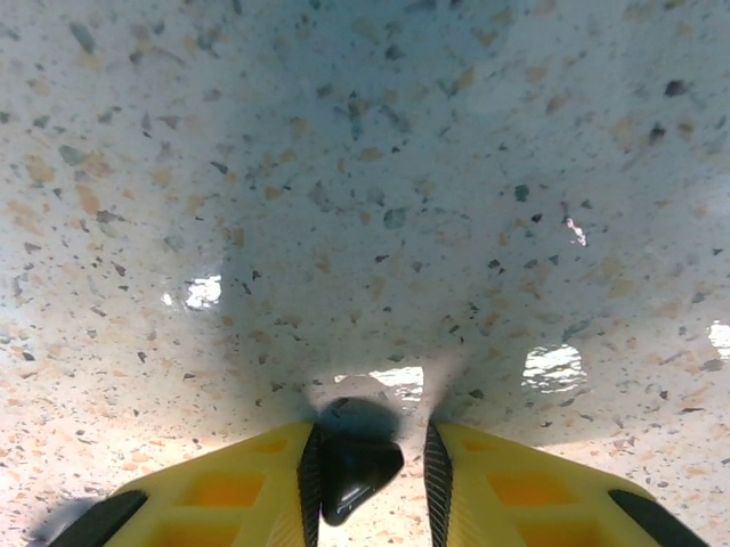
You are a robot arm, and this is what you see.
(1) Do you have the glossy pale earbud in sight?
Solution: no
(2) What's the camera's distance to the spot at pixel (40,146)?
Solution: 60 mm
